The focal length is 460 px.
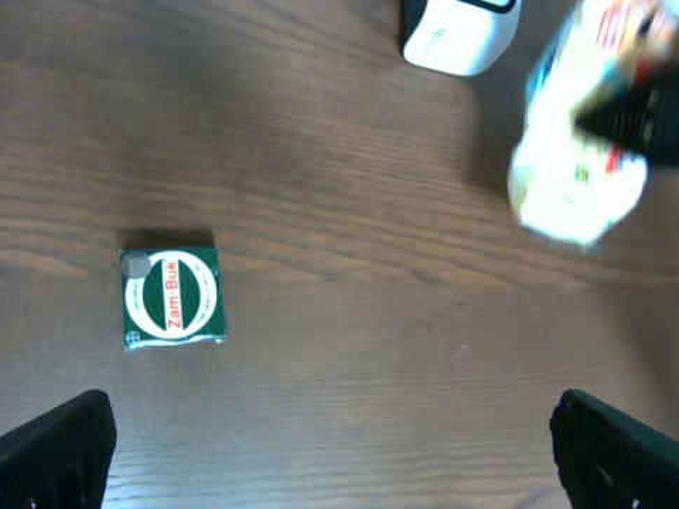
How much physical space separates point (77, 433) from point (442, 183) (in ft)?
1.223

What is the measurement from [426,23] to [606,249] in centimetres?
29.0

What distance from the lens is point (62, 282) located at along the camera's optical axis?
291mm

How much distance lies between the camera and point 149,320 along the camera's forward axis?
28.3 centimetres

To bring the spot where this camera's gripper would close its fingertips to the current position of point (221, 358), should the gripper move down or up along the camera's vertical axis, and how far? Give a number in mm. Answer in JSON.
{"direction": "down", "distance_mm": 39}

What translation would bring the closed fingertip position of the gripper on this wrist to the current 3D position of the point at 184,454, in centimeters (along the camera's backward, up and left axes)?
(-20.6, -9.9, 10.0)

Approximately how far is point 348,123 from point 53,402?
29.5cm

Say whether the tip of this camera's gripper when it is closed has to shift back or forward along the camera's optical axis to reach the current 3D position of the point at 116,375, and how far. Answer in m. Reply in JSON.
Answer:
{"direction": "forward", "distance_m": 0.199}

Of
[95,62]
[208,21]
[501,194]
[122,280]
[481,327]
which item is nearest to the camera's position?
[122,280]

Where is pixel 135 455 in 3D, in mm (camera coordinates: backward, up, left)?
(-290, -130, 131)

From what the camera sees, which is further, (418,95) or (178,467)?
(418,95)

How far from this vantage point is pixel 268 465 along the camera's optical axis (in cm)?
31.9

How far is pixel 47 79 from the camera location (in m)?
0.308

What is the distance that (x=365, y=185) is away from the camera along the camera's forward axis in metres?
0.384

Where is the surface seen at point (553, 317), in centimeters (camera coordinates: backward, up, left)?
(-43.4, -5.9, -20.1)

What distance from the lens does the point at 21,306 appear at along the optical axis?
0.280 m

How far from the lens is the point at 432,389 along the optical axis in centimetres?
37.5

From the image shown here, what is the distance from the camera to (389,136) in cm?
40.0

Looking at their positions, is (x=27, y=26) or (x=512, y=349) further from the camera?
(x=512, y=349)

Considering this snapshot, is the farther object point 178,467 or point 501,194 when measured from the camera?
point 501,194

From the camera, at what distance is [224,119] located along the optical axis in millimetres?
349

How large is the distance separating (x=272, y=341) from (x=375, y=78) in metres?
0.243

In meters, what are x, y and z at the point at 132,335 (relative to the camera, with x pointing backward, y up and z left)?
(-0.278, -0.050, 0.127)

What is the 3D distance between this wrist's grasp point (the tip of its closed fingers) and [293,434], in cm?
25.5

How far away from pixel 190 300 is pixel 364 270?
0.459 ft

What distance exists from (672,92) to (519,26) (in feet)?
0.864

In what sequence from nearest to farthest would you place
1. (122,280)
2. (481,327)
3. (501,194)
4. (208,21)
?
(122,280) → (208,21) → (481,327) → (501,194)
